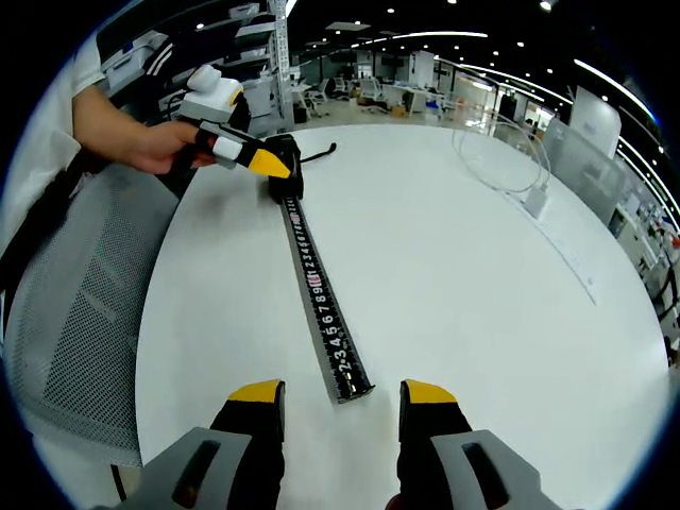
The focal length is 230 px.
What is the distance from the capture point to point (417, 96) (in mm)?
3202

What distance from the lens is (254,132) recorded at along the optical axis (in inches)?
38.97

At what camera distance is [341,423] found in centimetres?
12.7

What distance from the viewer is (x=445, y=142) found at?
0.48m

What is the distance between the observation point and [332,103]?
150.06 inches

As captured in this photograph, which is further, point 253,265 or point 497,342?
point 253,265

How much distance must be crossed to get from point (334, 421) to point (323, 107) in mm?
4785

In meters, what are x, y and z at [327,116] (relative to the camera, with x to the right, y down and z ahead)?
(-0.273, -2.624, 3.184)

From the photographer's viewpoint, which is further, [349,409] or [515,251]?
[515,251]

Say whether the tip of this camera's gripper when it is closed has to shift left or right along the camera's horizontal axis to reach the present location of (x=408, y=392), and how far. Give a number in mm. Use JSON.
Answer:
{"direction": "right", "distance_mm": 25}

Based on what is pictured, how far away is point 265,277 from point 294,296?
3.8 cm

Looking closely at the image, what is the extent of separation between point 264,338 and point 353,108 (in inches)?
184.38

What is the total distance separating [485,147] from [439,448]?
73.3 cm

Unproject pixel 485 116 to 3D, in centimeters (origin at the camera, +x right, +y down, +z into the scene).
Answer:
(317.7, -346.4, 342.2)

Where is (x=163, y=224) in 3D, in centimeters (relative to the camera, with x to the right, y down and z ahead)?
(-31.1, -7.8, 29.0)

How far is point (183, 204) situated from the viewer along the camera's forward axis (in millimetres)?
322

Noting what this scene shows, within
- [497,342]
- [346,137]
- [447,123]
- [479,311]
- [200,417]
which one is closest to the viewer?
[200,417]

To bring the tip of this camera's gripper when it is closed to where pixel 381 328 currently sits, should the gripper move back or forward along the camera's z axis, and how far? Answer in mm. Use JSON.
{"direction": "forward", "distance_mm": 48}

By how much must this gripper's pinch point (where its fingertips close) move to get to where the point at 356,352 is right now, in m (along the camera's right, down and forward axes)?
(0.005, -0.003, 0.028)

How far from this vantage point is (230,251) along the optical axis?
22.7 cm

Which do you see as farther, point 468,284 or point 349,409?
point 468,284

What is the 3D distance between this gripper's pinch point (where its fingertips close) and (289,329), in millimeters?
68

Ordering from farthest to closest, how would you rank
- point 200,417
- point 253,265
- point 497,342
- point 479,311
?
1. point 253,265
2. point 479,311
3. point 497,342
4. point 200,417

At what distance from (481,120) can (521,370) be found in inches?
209.49

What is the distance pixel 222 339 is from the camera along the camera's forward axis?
0.16m

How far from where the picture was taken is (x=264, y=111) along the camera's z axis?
1.07 metres

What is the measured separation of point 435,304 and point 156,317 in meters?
0.28
